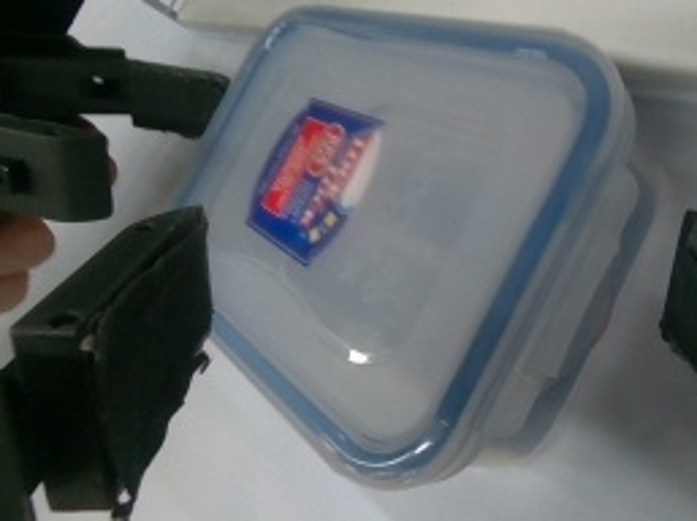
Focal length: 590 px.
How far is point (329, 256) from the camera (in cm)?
12.8
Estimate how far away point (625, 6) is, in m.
0.15
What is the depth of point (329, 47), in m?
0.16
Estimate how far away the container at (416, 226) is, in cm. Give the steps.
True size ≈ 9.2 cm
Opposite edges: (310, 444), (495, 27)
Apparent size = √((495 - 310)² + (444 - 27)²) = 456 px
Distance from the camera = focal length · true size / apparent size = 590 · 9.2 / 456 = 11.9 cm
